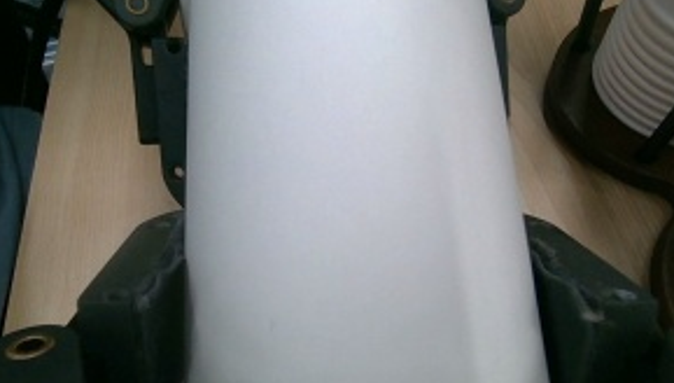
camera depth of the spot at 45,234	24 cm
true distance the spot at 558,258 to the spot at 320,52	5 cm
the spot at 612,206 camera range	22 cm
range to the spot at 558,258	8 cm
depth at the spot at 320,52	7 cm
